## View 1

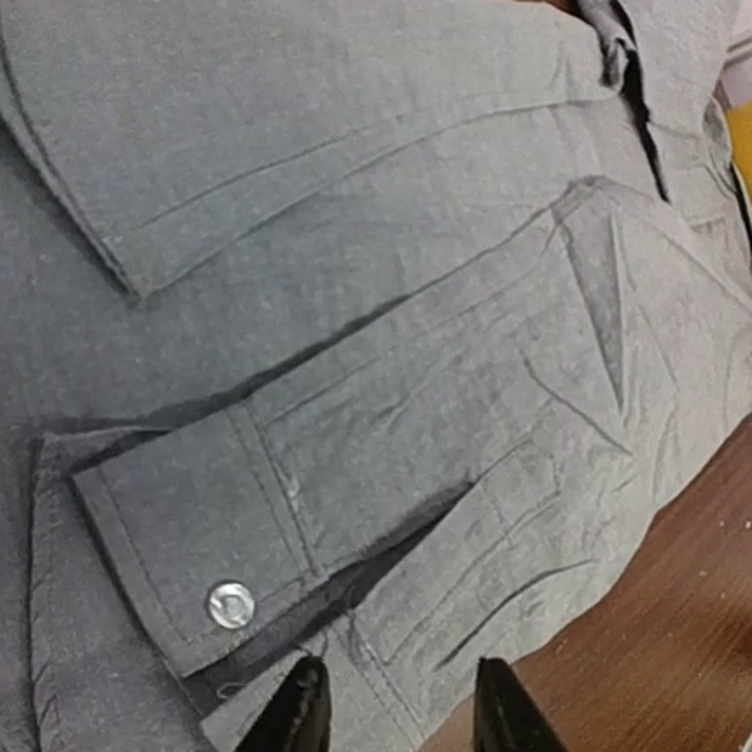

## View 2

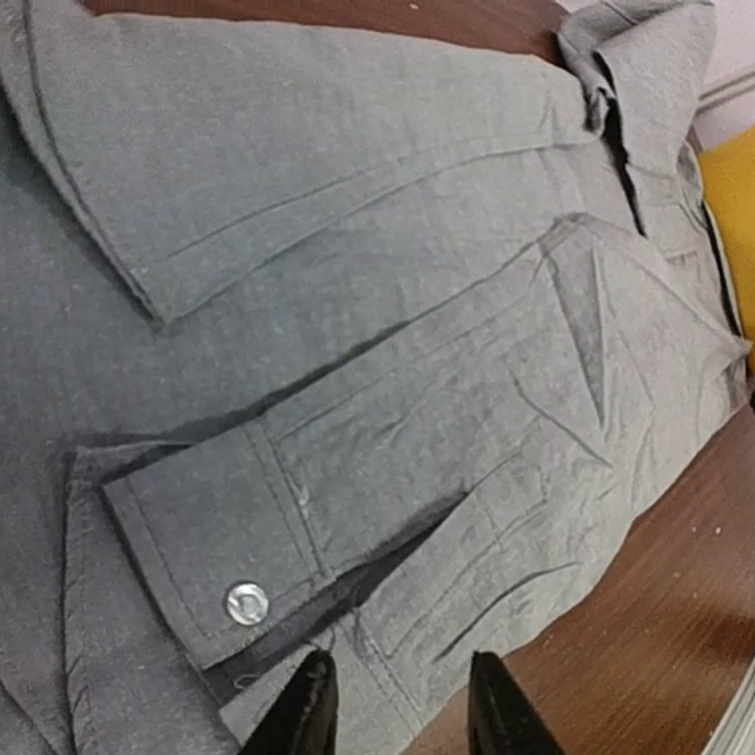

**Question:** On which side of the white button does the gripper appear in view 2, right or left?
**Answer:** right

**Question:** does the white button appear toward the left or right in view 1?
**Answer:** left

